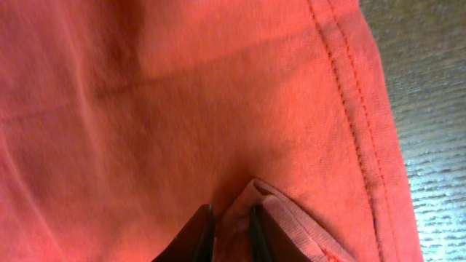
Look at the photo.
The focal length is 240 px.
Q: How much do the fingers need to go left or right to get in line with the cloth @ column 175, row 98? [cm] Leave out the unit. Use signs: + is right.
A: -2.2
Q: Tell me how much farther the gripper must advance to line up with the cloth @ column 175, row 98. [cm] Leave out the unit.
A: 2.0
Q: I want to point straight at the cloth @ column 175, row 98. In my camera view, up or down?
A: up
